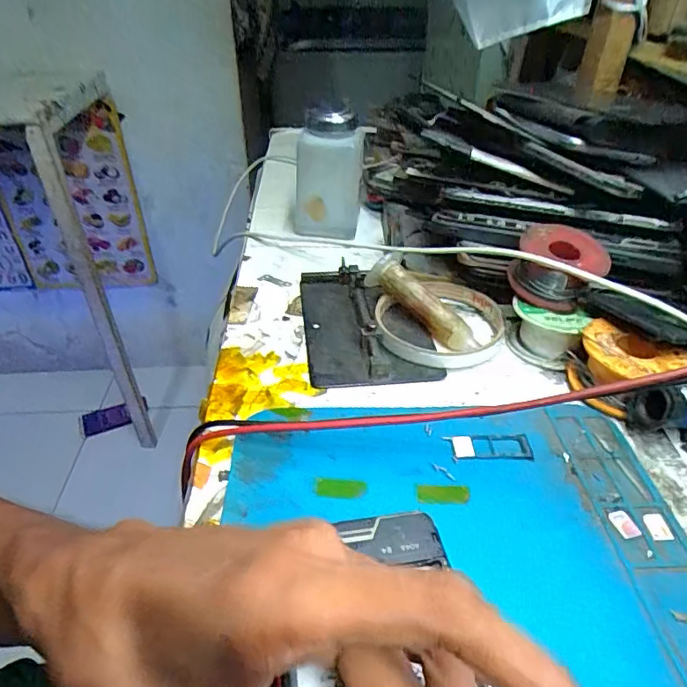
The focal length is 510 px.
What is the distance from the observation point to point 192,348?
5.426ft

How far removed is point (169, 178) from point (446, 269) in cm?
131.4

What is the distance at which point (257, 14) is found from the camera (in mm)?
1314

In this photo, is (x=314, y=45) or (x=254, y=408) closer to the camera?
(x=254, y=408)

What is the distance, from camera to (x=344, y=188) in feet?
1.398

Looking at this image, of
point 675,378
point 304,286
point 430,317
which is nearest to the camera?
point 675,378

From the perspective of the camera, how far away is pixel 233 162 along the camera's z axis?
142.3cm

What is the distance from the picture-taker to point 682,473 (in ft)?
0.813

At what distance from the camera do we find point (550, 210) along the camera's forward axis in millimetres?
335

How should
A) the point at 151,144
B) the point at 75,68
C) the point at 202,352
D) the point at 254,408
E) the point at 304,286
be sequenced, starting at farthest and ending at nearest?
the point at 202,352
the point at 151,144
the point at 75,68
the point at 304,286
the point at 254,408

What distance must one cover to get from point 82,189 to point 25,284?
368 mm

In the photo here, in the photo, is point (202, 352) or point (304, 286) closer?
point (304, 286)

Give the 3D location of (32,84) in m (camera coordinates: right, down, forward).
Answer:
(-0.579, -0.483, 0.949)

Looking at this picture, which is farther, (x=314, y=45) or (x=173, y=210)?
(x=314, y=45)

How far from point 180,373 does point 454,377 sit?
4.915 feet

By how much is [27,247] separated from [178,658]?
1.652 m

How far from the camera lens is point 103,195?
56.03 inches

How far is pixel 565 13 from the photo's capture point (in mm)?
341

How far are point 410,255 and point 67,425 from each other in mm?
1581

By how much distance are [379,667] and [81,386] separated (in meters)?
1.736

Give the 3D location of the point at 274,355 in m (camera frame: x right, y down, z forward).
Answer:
(-0.042, 0.007, 0.310)

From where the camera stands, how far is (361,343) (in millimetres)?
314

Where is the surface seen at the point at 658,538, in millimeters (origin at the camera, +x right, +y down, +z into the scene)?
(135, 84, 219)
